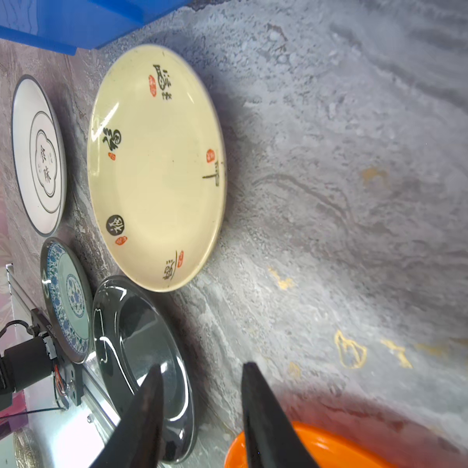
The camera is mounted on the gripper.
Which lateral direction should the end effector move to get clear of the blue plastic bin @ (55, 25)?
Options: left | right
right
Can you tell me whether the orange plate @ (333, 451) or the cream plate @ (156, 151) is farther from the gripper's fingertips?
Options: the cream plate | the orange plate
the cream plate
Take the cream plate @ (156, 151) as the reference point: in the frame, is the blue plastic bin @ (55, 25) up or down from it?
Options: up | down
up
